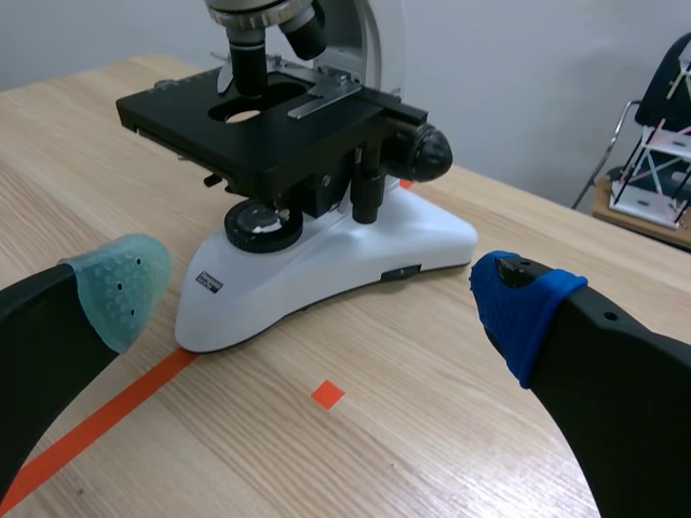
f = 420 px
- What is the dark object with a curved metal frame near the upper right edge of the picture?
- It appears to be part of a chair.
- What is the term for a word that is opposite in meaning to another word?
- Such a word is called an antonym.
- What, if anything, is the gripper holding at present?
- The gripper is not holding anything, as its two fingers are apart with nothing between them in their grasp.
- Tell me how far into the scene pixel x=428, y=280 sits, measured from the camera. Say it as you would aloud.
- four hundred thirty-nine millimetres
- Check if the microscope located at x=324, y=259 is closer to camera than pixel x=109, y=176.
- yes
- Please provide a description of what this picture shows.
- A white and black microscope stands on a light wooden table marked with orange-red tape, with two black gripper fingers with teal and blue tips in the foreground and part of a chair in the background at the right.
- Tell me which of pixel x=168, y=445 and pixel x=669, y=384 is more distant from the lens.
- pixel x=168, y=445
